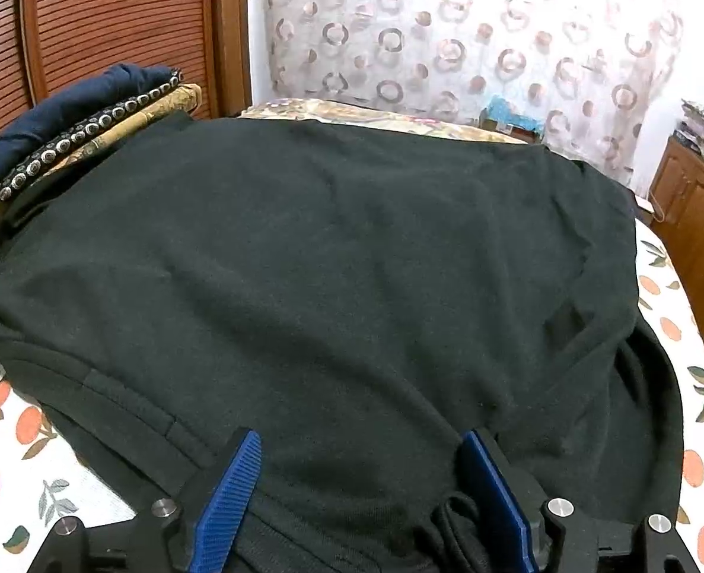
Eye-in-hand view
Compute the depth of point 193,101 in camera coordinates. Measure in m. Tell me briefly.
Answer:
The depth is 0.402 m.
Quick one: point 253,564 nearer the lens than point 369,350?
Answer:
Yep.
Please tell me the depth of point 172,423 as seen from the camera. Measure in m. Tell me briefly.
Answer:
0.118 m.
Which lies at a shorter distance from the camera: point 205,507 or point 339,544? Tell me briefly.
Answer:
Point 205,507.
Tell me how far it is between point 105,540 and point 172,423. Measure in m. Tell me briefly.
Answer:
0.063 m or so.
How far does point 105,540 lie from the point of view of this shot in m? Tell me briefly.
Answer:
Around 0.056 m.
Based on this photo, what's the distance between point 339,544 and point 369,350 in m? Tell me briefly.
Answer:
0.072 m
